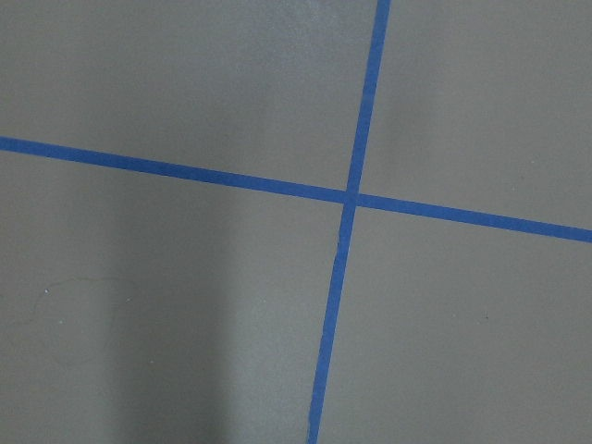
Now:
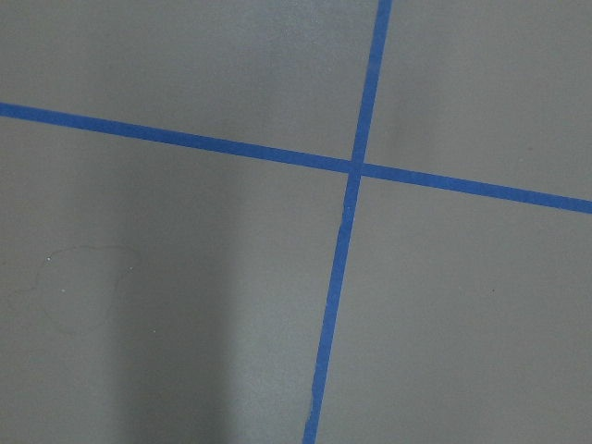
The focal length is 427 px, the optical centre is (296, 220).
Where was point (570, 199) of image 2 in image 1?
[563, 227]
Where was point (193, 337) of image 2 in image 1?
[190, 367]
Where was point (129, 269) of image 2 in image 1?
[126, 300]
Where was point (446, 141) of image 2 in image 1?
[440, 171]
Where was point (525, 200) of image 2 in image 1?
[519, 228]
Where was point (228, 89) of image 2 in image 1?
[224, 121]
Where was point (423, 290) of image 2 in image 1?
[418, 319]
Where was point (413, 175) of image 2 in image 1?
[408, 205]
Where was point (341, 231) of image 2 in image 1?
[337, 261]
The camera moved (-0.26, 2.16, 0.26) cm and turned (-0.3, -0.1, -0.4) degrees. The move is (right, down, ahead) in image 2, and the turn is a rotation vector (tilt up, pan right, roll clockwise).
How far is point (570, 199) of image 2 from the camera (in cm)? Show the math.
Same point in image 1: (563, 227)
Lens distortion: small
With the camera's turn undone = (563, 227) rotated by (0.3, 0.1, 0.4) degrees = (564, 227)
Disparity in y = 227 - 199 = 28 px
Pixels from centre = 227 - 220 = 7 px
Depth = (focal length * move down - pixels from centre * move ahead) / disparity = (427 * 2.16 - 7 * 0.26) / 28 = (922.32 - 1.82) / 28 = 920.5 / 28 = 32.9 cm
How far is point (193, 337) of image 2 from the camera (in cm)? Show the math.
Same point in image 1: (190, 367)
Lens distortion: small
With the camera's turn undone = (190, 367) rotated by (0.3, 0.1, 0.4) degrees = (190, 364)
Disparity in y = 364 - 337 = 27 px
Pixels from centre = 364 - 220 = 144 px
Depth = (focal length * move down - pixels from centre * move ahead) / disparity = (427 * 2.16 - 144 * 0.26) / 27 = (922.32 - 37.44) / 27 = 884.88 / 27 = 32.8 cm
